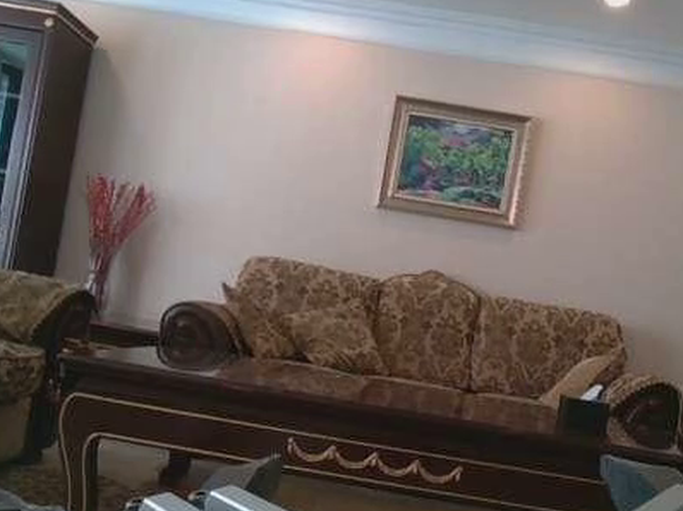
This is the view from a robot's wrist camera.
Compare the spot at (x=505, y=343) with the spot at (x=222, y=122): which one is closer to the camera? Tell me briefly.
The spot at (x=505, y=343).
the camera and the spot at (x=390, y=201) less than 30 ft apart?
yes
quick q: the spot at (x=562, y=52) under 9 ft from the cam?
no
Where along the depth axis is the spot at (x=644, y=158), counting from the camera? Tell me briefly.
Estimated at 12.1 ft.
